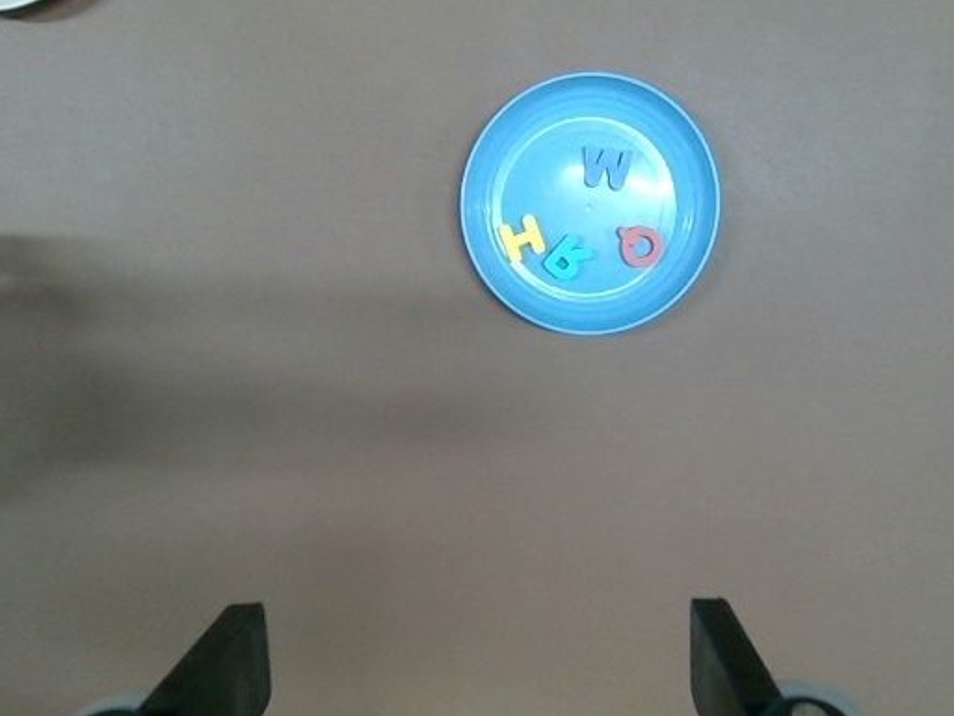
### In the robot's view, is the blue plate at pixel (x=674, y=179) narrower than 0.1 meters? Reply YES or NO.
NO

### Which direction must the blue plate at pixel (x=674, y=179) be moved, horizontally, to be centred in the photograph?
left

